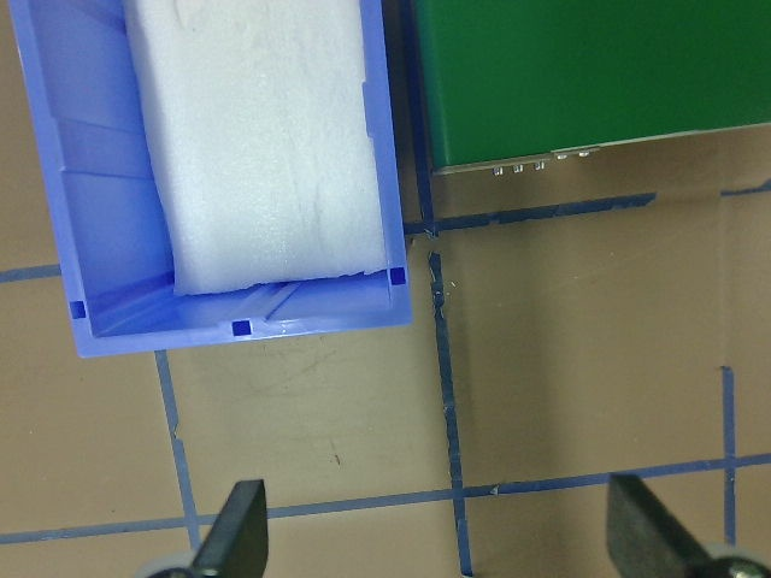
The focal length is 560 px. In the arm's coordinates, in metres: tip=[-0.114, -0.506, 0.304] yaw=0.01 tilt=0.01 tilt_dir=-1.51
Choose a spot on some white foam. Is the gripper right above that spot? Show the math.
White foam: pixel (260, 145)
Where the gripper would land: (406, 314)
Gap right in the picture ≈ -0.103 m
Gap up in the picture ≈ 0.134 m
Picture right, in the arm's axes = (cos(yaw), sin(yaw)) = (cos(0.01), sin(0.01)) = (1.000, 0.010)
Picture up, in the arm's axes = (-sin(yaw), cos(yaw)) = (-0.010, 1.000)
Move = gap right × picture right + gap up × picture up = -0.103 × (1.000, 0.010) + 0.134 × (-0.010, 1.000) = (-0.104, 0.133) m
Goal = tip + move = (-0.114, -0.506) + (-0.104, 0.133) = (-0.218, -0.373) m
Distance to move = √((-0.104)² + 0.133²) = 0.169 m
Lined up (within 0.02 m)? 0.169 ≥ 0.02, so no
